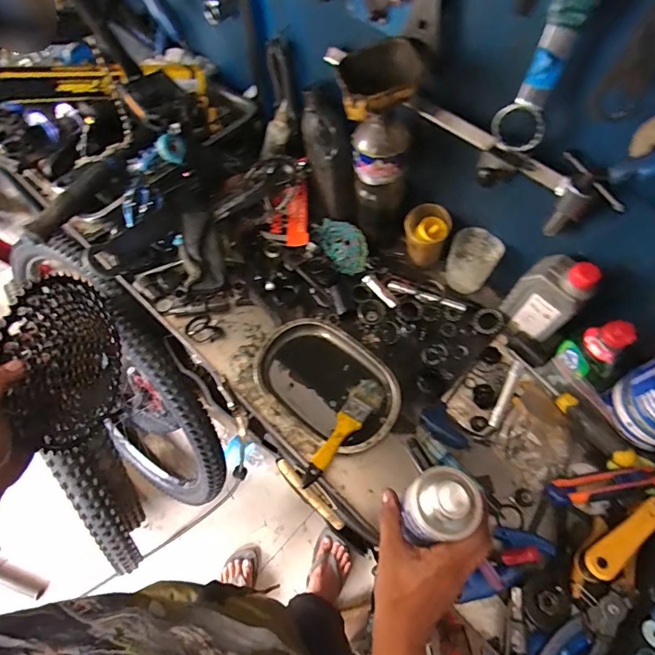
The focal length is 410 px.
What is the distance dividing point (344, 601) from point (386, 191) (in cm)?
114.2

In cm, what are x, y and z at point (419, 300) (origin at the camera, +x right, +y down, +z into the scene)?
(14.9, -4.4, 66.8)

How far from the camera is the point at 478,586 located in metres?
0.486

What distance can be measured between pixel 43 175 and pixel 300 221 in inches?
18.05

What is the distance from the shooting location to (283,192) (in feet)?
2.355

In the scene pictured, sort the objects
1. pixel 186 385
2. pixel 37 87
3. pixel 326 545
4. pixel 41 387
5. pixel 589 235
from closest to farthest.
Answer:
1. pixel 41 387
2. pixel 589 235
3. pixel 37 87
4. pixel 186 385
5. pixel 326 545

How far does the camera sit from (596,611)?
0.457 m

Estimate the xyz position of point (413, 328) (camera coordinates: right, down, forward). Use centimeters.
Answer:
(13.6, 0.1, 65.1)

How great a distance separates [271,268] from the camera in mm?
722

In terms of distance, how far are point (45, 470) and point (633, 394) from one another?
0.963 metres

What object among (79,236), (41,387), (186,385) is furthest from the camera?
(186,385)

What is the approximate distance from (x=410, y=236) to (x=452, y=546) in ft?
1.433

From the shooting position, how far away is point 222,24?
740mm

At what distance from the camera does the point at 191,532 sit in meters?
1.302

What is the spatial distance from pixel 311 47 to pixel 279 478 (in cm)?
119.0

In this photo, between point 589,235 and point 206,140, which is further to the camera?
point 206,140

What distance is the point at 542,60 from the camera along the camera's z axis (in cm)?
39.5

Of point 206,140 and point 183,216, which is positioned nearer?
point 183,216

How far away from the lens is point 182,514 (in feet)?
4.332

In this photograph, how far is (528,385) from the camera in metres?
0.611

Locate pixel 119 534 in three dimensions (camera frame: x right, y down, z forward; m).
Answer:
(-0.437, 0.435, 0.868)

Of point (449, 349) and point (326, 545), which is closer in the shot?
point (449, 349)

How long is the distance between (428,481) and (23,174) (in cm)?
91.4
